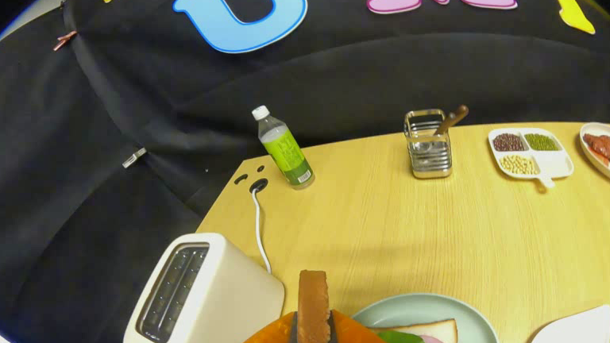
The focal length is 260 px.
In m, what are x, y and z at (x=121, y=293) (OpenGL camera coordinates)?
(-0.638, -0.435, -0.624)

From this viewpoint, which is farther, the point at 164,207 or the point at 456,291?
the point at 164,207

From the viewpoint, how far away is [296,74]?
2.049 feet

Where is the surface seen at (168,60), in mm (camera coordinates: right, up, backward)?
(-419, 413, -663)

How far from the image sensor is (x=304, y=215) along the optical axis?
500 millimetres

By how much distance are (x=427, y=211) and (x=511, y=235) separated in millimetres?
145

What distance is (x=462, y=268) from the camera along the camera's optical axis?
0.269 metres

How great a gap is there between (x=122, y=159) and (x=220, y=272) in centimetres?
82.4

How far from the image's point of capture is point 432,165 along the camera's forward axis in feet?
1.388

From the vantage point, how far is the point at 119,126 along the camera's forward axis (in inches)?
31.17

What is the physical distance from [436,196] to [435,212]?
0.040 m

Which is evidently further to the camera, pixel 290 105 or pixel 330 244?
pixel 290 105

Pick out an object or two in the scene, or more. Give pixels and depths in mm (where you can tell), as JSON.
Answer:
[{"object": "metal utensil holder", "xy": [429, 144], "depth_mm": 417}, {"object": "pale green plate", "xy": [469, 326], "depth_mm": 191}, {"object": "green-labelled bottle", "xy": [283, 148], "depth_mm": 527}, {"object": "white toaster", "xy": [199, 303], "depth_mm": 202}, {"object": "white cord", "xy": [258, 230]}]

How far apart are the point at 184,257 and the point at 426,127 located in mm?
454

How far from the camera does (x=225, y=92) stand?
71.5 centimetres

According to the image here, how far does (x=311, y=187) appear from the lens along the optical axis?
570 mm

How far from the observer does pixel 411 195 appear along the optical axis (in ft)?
1.394

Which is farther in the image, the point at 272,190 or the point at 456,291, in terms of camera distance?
the point at 272,190
